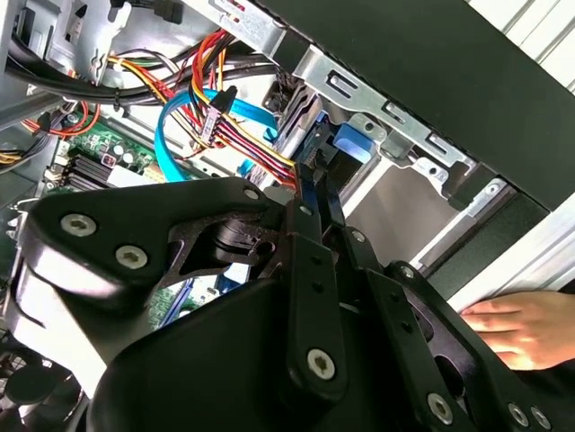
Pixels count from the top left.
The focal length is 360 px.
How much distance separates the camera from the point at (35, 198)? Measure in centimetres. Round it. 31 cm
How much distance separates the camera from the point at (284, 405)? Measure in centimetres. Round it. 6 cm
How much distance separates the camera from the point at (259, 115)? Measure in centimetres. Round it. 19 cm
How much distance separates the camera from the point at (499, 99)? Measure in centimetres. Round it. 13 cm
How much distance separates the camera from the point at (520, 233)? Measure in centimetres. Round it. 15 cm
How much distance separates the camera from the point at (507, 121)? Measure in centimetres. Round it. 13 cm
